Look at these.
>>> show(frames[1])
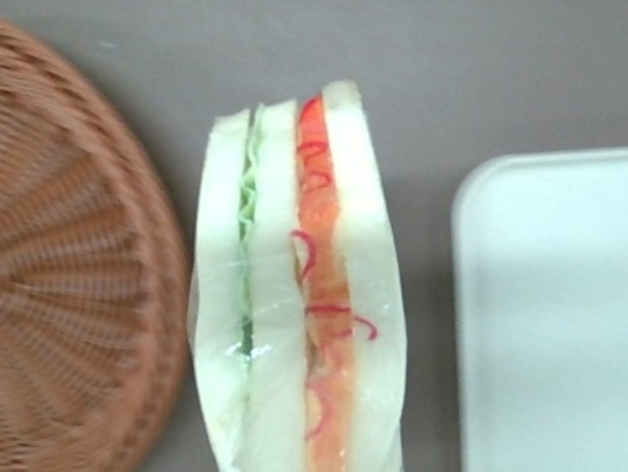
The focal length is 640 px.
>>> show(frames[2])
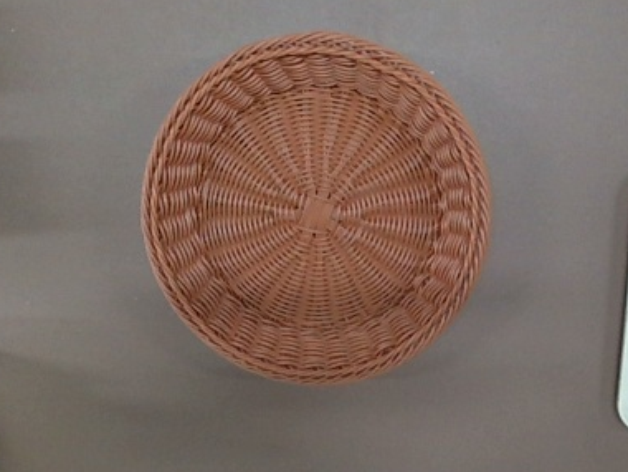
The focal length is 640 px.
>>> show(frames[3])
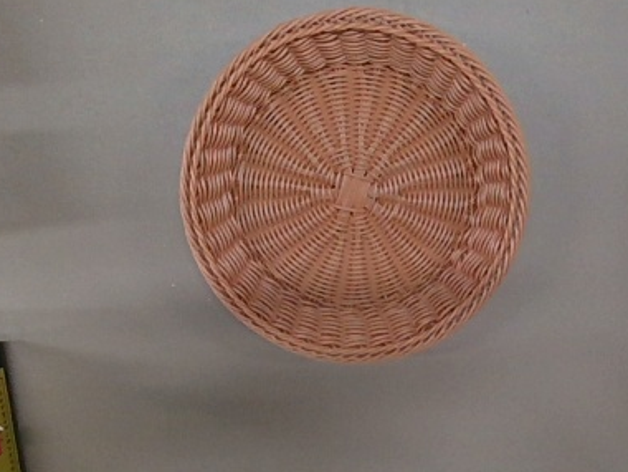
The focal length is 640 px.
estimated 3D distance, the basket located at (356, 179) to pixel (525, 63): 18.1 centimeters
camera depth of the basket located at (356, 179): 58.0 centimeters
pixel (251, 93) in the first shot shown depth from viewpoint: 36.9 centimeters
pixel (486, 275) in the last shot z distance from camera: 55.1 centimeters
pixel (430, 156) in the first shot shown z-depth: 36.6 centimeters
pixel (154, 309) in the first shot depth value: 33.9 centimeters
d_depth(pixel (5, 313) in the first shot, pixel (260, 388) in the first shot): 24.0 centimeters
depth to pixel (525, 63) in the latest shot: 57.6 centimeters
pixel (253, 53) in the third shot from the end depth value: 36.7 centimeters
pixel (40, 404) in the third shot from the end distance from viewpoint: 38.8 centimeters
